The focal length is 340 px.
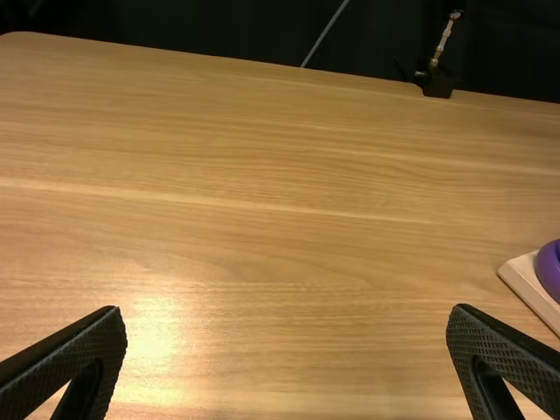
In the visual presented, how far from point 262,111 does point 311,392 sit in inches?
13.42

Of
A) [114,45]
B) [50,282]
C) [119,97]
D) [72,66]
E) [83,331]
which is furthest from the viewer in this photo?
[114,45]

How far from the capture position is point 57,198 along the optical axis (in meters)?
0.29

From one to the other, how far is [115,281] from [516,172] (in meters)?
0.45

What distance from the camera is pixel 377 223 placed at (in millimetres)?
317

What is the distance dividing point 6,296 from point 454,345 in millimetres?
259

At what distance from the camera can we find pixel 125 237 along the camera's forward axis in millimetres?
266

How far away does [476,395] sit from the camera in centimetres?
7.1

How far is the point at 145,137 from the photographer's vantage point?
1.204ft

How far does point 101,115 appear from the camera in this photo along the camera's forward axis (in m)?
0.39

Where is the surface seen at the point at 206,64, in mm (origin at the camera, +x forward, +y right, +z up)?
(534, -120, 226)

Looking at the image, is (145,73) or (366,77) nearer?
(145,73)

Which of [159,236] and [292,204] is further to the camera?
[292,204]

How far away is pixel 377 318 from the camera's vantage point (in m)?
0.24

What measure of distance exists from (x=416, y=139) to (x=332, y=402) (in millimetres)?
352

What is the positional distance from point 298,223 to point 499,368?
0.24 metres

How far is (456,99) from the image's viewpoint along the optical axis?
568 millimetres

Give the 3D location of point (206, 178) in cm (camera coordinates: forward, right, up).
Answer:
(33.1, -7.3, 2.9)

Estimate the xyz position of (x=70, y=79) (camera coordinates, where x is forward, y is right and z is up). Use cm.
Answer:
(44.3, -27.8, 16.9)

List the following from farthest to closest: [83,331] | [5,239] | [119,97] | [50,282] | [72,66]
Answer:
[72,66], [119,97], [5,239], [50,282], [83,331]

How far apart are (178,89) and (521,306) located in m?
0.45

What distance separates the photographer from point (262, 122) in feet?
1.39
